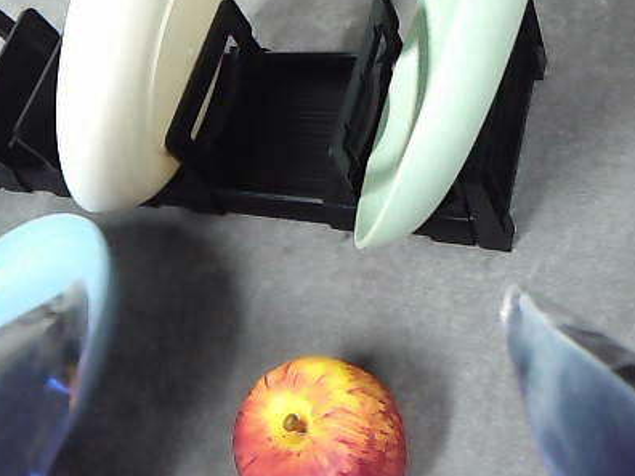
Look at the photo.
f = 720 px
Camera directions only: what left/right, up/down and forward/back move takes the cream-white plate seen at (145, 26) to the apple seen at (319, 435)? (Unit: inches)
3.1 right, 6.8 down, 1.2 back
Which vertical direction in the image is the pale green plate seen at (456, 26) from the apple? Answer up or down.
up
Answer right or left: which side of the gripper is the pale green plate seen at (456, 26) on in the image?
right
